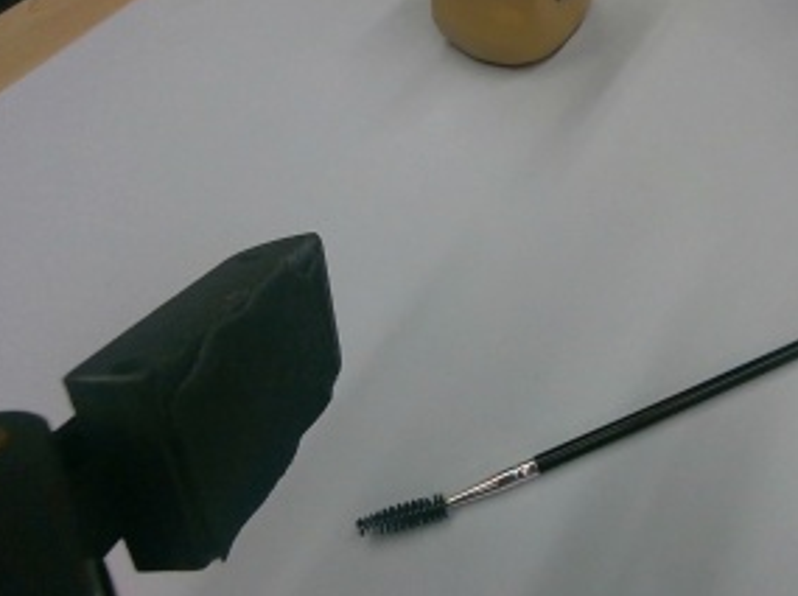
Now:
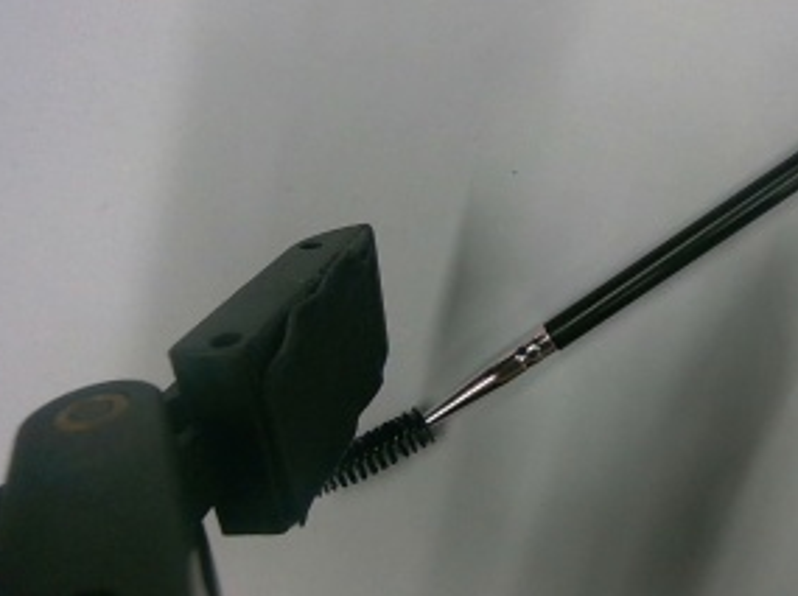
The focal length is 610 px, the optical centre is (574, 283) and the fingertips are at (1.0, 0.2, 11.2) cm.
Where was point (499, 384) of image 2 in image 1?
[498, 489]
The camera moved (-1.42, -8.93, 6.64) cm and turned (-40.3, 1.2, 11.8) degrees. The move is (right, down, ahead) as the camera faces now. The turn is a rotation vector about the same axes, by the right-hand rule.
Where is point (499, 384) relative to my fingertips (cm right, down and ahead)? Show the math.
Match in image 1: (498, 489)
Lens distortion: small
Corrected for the turn = (498, 489) rotated by (40.3, -1.2, -11.8) degrees = (482, 58)
Parallax in y = 58 − 384 = -326 px
Pixels from centre = 58 − 283 = -225 px
Depth = (focal length × move down − pixels from centre × move ahead) / parallax = (610 × (-8.93) − (-225) × 6.64) / (-326) = (-5447.3 − (-1494)) / (-326) = -3953.3 / (-326) = 12.1 cm
Right of the camera = (x − centre x) × depth / focal length = (499 − 574) × 12.1 / 610 = -1.5 cm
Down from the camera = (y − centre y) × depth / focal length = (384 − 283) × 12.1 / 610 = 2.0 cm
Offset = (right, down, depth) − fingertips = (-1.5, 2.0, 12.1) − (1.0, 0.2, 11.2) = (-2.5, 1.8, 0.9) cm
Between the fingers? no
